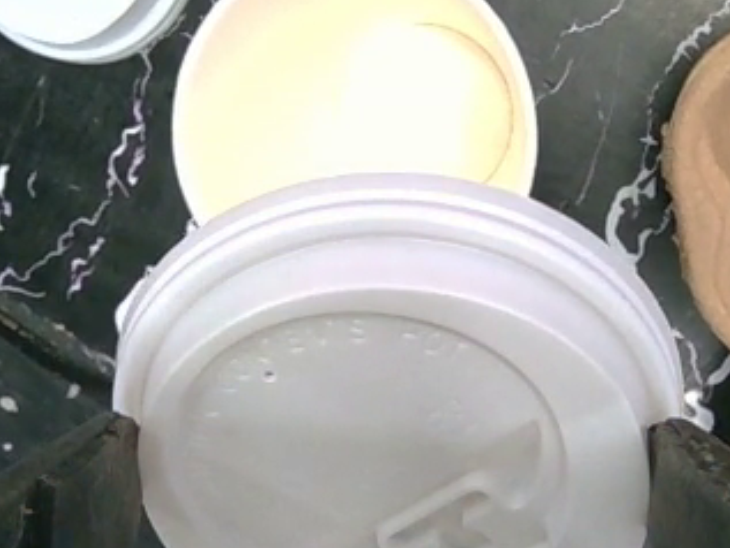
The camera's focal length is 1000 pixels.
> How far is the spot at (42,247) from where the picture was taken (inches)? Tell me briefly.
Maybe 15.2 inches.
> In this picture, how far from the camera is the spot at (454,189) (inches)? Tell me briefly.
Depth: 5.3 inches.
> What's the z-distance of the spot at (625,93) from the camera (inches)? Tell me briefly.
Estimated at 12.9 inches.
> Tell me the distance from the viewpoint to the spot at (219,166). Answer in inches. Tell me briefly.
9.9 inches or so.
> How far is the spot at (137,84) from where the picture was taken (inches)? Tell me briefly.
About 14.3 inches.
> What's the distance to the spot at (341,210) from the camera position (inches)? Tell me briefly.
About 5.3 inches from the camera.
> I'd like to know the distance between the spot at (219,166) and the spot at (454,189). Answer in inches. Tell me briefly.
About 5.0 inches, straight-line.
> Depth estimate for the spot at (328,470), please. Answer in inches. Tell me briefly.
Estimated at 5.8 inches.
